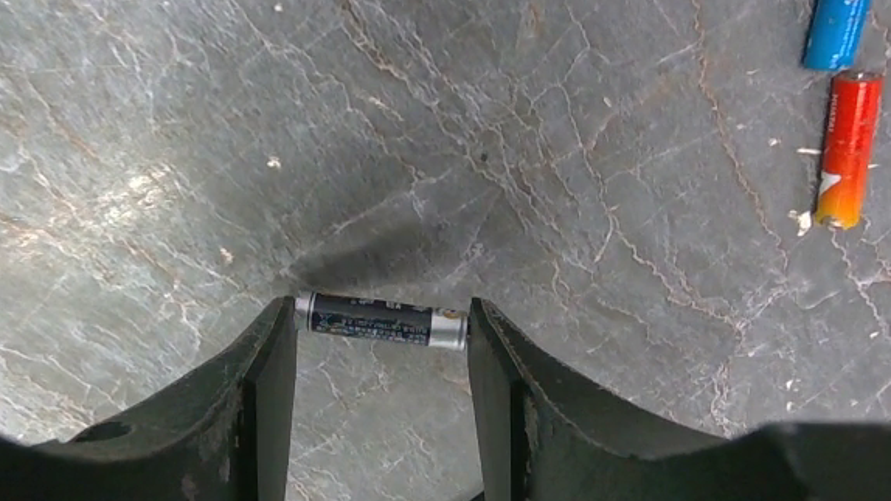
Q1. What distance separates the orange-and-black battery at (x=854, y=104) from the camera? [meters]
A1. Approx. 0.156 m

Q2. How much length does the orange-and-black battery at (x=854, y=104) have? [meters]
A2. Approx. 0.043 m

